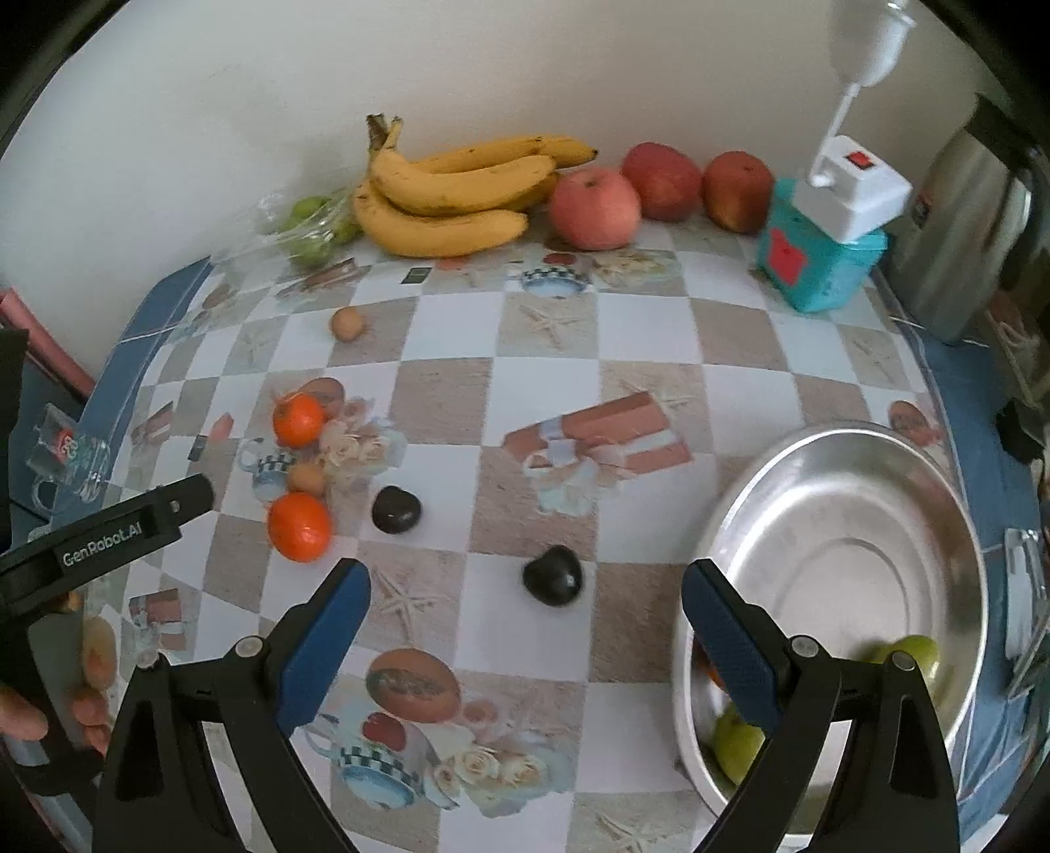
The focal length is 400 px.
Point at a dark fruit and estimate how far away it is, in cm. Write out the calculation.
Pixel: (553, 575)
Endpoints: (532, 595), (580, 561)
Span in the image = √((580 − 532)² + (595 − 561)²) = 59 px
True span ≈ 2.8 cm
Depth = focal length × true span ÷ span in the image = 400 × 2.8 ÷ 59 = 19.0 cm
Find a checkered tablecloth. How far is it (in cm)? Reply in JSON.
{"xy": [565, 329], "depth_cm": 25.8}
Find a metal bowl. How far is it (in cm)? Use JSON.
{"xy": [847, 473], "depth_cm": 18.3}
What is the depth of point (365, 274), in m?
0.319
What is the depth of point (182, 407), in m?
0.291
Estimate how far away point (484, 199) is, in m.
0.270
